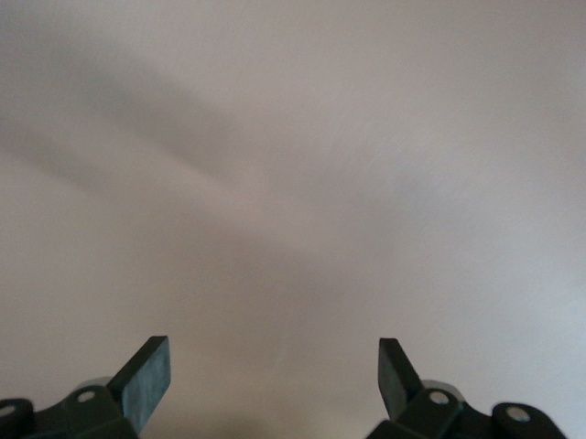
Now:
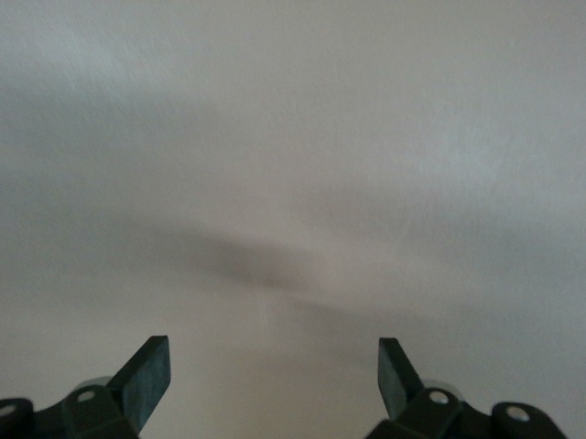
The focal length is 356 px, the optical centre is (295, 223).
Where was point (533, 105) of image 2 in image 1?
[489, 277]
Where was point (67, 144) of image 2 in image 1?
[189, 224]
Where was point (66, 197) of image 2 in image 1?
[174, 257]
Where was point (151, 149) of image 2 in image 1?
[252, 243]
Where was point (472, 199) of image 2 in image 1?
[435, 317]
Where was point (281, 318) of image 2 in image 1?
[294, 358]
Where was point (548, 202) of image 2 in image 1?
[473, 326]
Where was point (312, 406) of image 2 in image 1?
[291, 407]
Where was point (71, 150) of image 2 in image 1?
[192, 229]
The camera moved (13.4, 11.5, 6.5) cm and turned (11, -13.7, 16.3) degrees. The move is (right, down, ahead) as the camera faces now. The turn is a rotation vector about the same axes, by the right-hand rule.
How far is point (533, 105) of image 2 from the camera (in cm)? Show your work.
Same point in image 1: (489, 277)
Lens distortion: small
Corrected for the turn = (489, 277) rotated by (-11, 13.7, -16.3) degrees = (650, 282)
Shift in y = 282 − 105 = 177 px
Pixels from centre = 282 − 223 = 59 px
Depth = (focal length × move down − pixels from centre × move ahead) / shift = (356 × 11.5 − 59 × 6.5) / 177 = (4094 − 383.5) / 177 = 3710.5 / 177 = 21.0 cm
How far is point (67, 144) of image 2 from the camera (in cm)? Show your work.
Same point in image 1: (189, 224)
Lens distortion: small
Corrected for the turn = (189, 224) rotated by (-11, 13.7, -16.3) degrees = (289, 309)
Shift in x = 289 − 67 = 222 px
Pixels from centre = 289 − 295 = -6 px
Depth = (focal length × move right − pixels from centre × move ahead) / shift = (356 × 13.4 − (-6) × 6.5) / 222 = (4770.4 − (-39)) / 222 = 4809.4 / 222 = 21.7 cm
